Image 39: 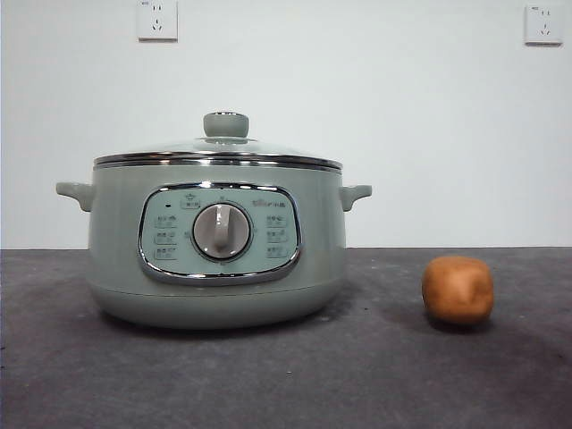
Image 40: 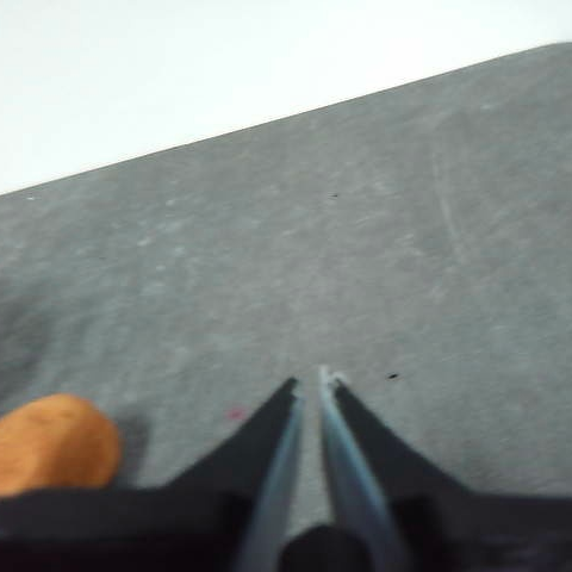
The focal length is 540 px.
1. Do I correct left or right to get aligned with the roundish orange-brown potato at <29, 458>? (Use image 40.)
Left, I think.
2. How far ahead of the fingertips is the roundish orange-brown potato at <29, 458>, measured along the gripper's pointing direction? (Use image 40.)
The roundish orange-brown potato at <29, 458> is 75 mm ahead.
